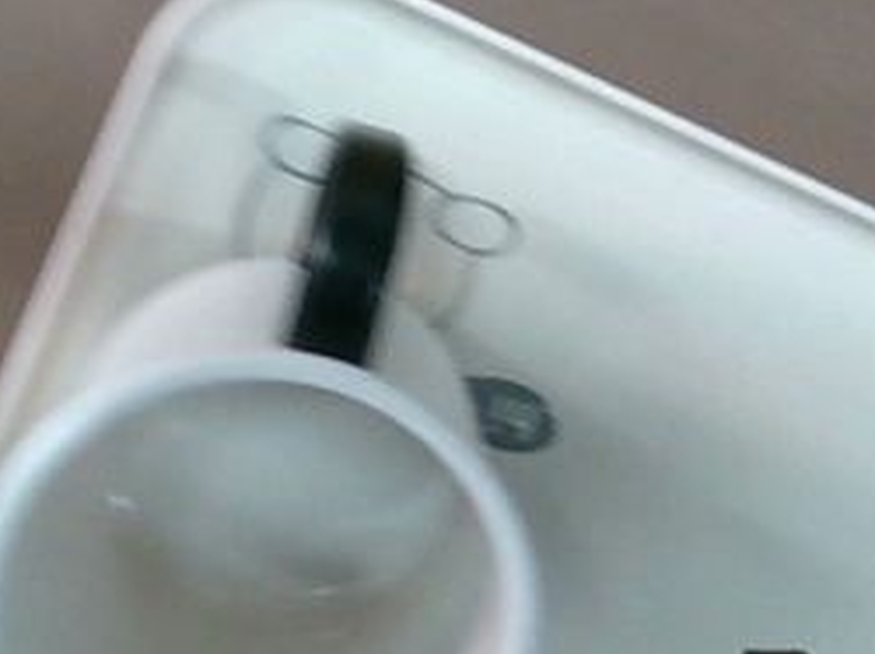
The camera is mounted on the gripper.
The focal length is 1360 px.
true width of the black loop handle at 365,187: 1.7 cm
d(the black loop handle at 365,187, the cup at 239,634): 10.6 cm
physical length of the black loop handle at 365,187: 4.9 cm
